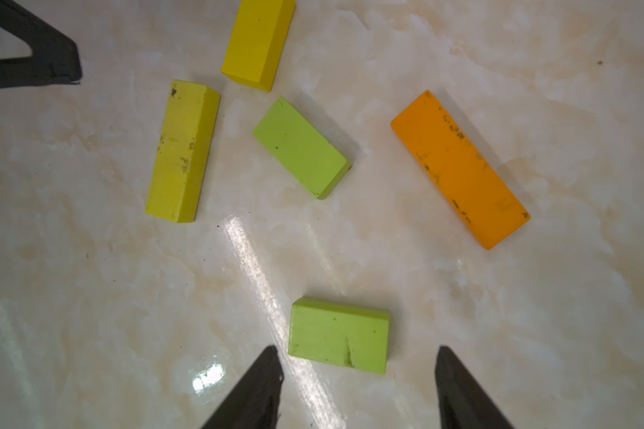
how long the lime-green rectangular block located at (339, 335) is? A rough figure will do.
60 millimeters end to end.
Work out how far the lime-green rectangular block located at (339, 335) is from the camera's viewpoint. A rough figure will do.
The lime-green rectangular block located at (339, 335) sits about 161 millimeters away.
